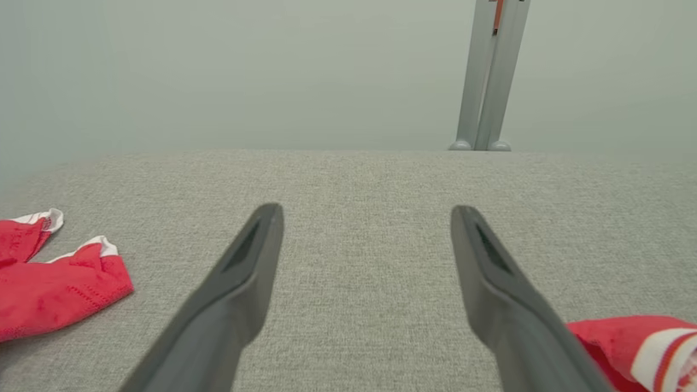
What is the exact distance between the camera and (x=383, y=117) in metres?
0.695

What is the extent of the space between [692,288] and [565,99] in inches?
19.83

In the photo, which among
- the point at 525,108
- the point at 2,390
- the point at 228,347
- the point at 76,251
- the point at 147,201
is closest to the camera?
the point at 228,347

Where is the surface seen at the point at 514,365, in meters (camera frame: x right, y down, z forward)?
(0.029, 0.030, 0.072)

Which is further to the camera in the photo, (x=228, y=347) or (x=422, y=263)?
(x=422, y=263)

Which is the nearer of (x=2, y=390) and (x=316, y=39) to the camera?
(x=2, y=390)

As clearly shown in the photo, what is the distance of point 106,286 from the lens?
9.22 inches

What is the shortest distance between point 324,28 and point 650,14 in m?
0.484

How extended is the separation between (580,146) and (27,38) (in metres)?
0.919

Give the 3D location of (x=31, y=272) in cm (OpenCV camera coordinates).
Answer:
(-18.9, 4.5, 24.5)

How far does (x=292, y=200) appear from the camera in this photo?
1.051 feet

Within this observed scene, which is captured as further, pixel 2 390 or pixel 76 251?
pixel 76 251

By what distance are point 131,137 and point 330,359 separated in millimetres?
664

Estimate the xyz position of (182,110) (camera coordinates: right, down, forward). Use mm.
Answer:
(-278, -144, 696)

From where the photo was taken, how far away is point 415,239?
10.91 inches

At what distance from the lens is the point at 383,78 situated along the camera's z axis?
65.9 cm

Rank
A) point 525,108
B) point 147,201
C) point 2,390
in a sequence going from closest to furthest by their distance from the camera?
1. point 2,390
2. point 147,201
3. point 525,108

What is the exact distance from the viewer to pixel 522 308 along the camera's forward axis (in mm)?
76

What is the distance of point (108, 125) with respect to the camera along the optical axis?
71.3cm

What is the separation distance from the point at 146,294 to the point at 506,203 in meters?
0.254

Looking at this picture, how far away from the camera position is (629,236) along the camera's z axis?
27.9 centimetres

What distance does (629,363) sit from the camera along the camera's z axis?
149mm

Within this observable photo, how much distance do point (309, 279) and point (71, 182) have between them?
0.254 metres
